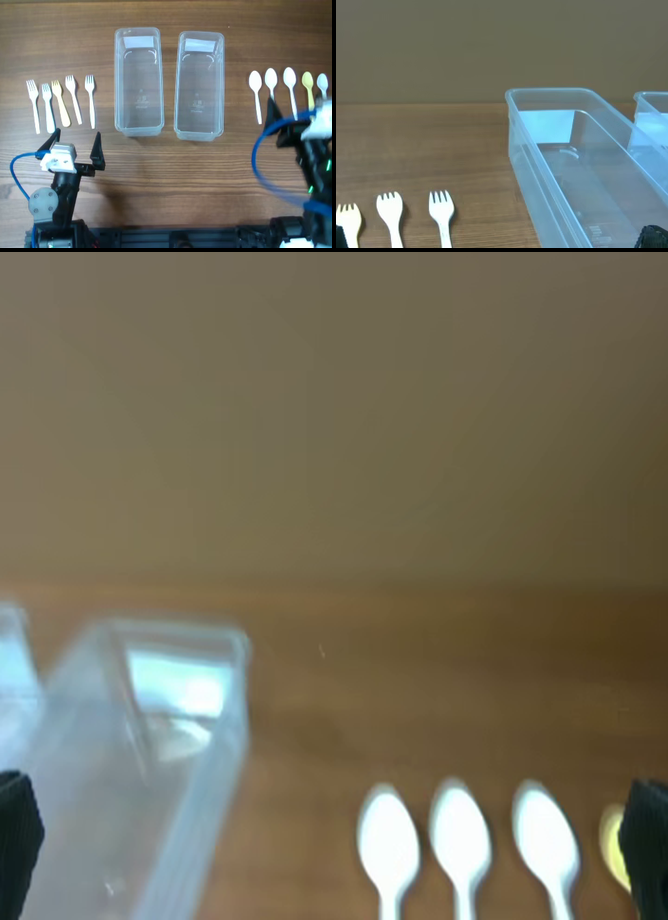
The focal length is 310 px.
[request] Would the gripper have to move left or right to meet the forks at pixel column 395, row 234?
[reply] Left.
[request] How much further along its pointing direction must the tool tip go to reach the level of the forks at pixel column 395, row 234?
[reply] 6.7 inches.
